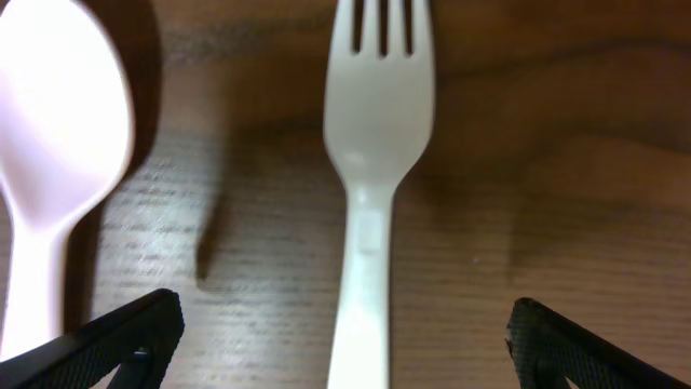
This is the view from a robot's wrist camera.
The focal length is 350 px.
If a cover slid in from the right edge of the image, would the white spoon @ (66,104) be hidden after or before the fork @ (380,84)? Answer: after
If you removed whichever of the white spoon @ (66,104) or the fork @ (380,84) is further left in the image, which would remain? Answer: the fork
